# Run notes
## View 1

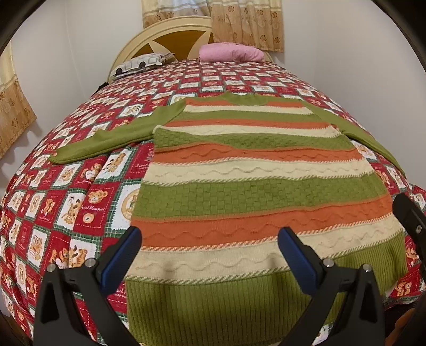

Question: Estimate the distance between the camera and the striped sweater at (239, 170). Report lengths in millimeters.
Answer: 223 millimeters

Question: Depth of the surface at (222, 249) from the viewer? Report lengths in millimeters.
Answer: 157 millimeters

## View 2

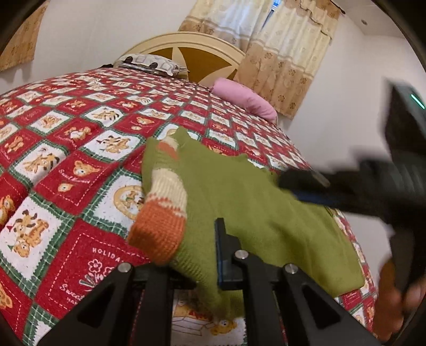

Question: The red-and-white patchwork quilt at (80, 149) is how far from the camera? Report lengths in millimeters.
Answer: 183 millimeters

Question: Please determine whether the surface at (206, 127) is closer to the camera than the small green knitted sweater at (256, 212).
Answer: no

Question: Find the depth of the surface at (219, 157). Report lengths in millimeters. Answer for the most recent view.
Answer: 300 millimeters

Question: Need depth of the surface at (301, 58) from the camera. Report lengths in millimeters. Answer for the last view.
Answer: 1133 millimeters

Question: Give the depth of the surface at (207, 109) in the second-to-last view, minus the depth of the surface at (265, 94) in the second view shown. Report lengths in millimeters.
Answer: -1020 millimeters

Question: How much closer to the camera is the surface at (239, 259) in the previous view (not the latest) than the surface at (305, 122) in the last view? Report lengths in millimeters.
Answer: 1467 millimeters

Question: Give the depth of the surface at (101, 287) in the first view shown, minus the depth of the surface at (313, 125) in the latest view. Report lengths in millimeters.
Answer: -1572 millimeters

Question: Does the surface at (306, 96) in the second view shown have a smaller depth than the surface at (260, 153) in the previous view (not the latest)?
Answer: no

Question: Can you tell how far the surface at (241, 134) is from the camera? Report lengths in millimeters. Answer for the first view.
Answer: 278 millimeters

